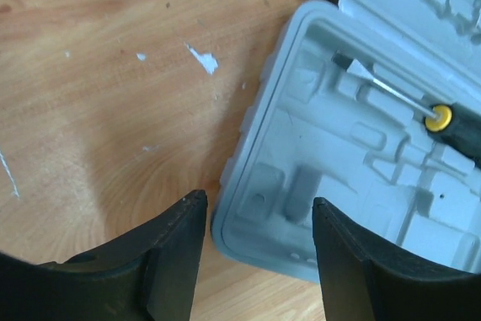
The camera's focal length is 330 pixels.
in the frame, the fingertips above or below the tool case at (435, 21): below
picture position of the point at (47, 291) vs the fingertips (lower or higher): lower
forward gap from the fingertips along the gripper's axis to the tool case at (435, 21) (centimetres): 10
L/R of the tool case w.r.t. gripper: right
